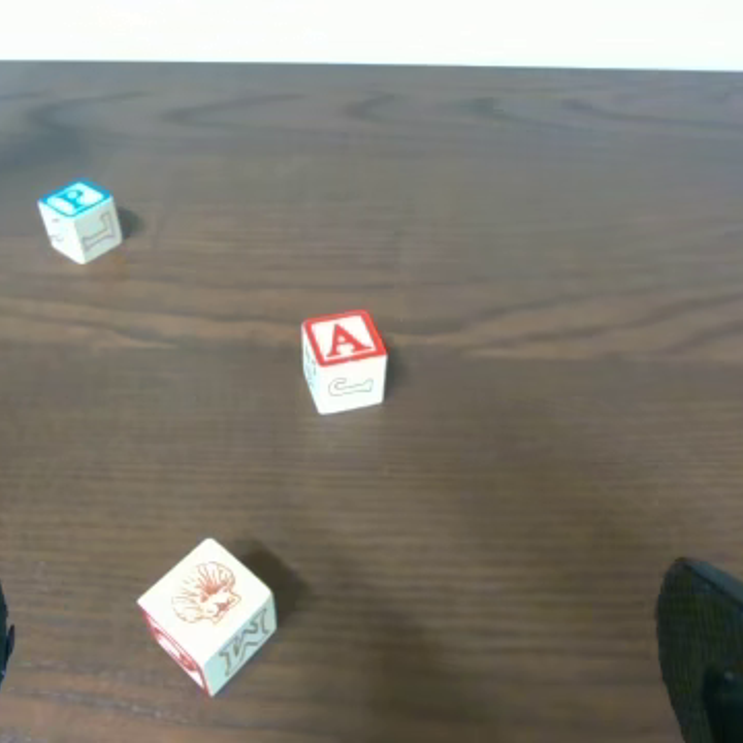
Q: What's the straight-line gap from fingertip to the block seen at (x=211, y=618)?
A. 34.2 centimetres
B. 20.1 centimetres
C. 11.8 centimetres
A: C.
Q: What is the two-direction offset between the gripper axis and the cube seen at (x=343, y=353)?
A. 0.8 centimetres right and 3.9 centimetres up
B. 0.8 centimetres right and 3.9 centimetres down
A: B.
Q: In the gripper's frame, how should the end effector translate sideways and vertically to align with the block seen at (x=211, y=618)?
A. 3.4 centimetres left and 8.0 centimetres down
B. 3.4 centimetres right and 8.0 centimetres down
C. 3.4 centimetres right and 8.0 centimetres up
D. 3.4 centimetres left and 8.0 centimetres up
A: A.
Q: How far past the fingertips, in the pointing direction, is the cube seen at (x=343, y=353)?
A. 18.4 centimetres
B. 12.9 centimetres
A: A.
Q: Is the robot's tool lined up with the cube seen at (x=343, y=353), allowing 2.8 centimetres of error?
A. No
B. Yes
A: A.
